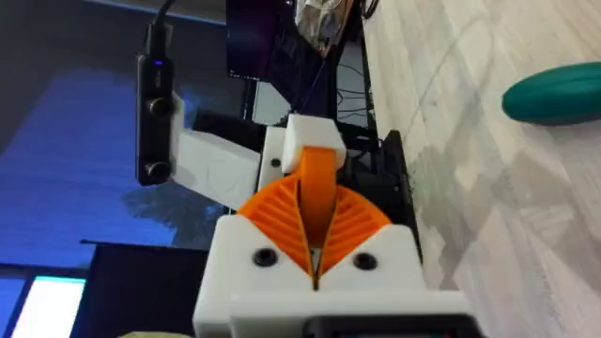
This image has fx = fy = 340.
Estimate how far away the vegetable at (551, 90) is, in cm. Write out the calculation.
Actual size: about 3.6 cm
Endpoints: (549, 70), (555, 125)
Size in pixels = sqrt((555 - 549)^2 + (125 - 70)^2) = 55 px
Distance = focal length * actual size / size in pixels = 340 * 3.6 / 55 = 22.3 cm
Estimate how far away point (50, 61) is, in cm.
262.3
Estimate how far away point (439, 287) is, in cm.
34.7
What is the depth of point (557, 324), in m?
0.217
